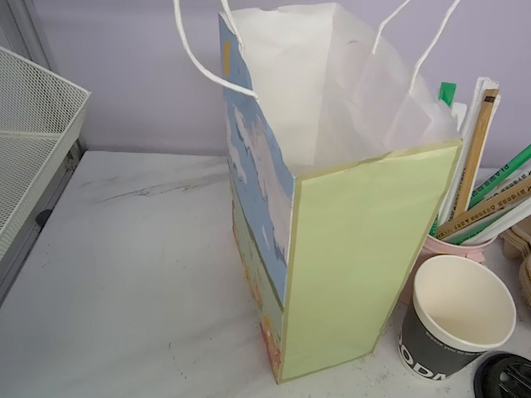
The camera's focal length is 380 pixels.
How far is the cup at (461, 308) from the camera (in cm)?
34.9
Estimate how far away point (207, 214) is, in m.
0.542
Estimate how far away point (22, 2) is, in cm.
49.3
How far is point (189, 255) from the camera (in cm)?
49.5
